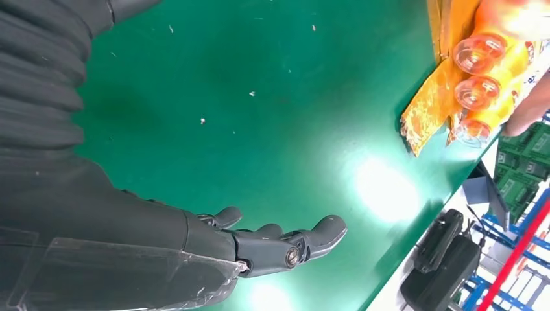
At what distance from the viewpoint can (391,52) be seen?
1.174ft

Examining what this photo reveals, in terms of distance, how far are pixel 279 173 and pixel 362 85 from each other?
0.15m

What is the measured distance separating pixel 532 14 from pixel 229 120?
429 mm

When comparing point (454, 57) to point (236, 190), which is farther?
point (454, 57)

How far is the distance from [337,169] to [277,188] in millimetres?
104

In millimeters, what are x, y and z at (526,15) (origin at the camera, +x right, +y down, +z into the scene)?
(339, -193, 372)

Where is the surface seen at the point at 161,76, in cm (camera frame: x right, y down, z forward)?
(-8.3, -6.1, 20.7)

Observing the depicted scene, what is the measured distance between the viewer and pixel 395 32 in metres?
0.35

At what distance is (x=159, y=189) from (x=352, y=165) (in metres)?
0.27

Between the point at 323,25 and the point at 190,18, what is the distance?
0.14m

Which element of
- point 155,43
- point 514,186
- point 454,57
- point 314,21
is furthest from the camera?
point 514,186

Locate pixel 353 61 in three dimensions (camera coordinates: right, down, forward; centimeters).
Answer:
(9.2, -11.3, 32.2)

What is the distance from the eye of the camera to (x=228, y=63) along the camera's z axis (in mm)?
234

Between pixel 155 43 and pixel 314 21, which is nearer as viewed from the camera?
pixel 155 43

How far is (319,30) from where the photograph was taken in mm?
276

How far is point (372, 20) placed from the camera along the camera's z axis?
12.39 inches

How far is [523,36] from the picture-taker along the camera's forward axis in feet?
1.29

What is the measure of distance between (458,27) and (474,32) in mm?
38

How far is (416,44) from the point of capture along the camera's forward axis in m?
0.38

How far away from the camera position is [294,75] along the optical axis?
27.9cm

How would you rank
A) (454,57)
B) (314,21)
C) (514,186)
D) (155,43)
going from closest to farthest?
(155,43) < (314,21) < (454,57) < (514,186)

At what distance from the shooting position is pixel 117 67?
187mm

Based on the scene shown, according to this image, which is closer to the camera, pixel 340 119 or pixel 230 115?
pixel 230 115
